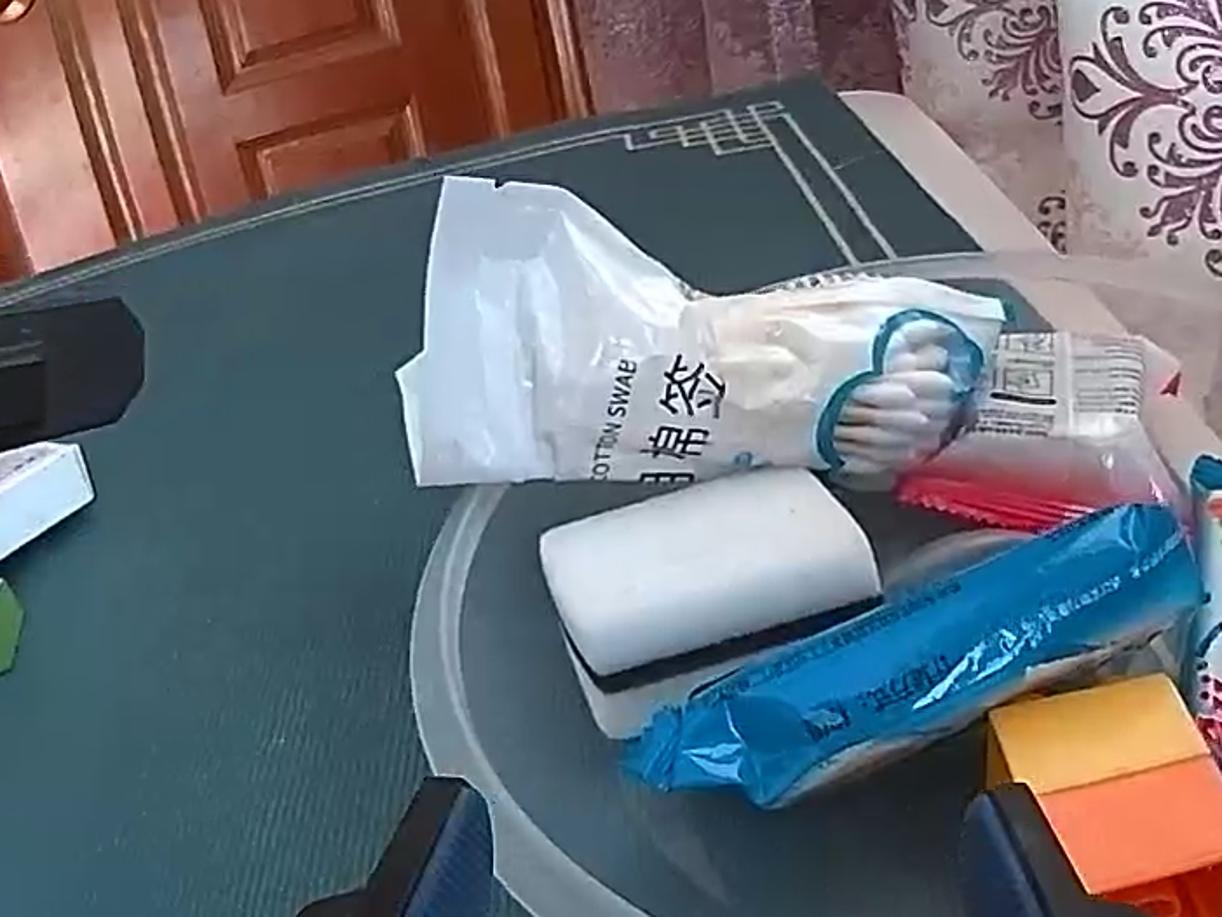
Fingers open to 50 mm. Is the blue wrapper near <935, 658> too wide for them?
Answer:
no
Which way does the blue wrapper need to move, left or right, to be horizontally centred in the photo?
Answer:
left
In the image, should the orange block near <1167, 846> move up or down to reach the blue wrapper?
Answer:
up
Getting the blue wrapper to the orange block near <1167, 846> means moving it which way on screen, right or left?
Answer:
right
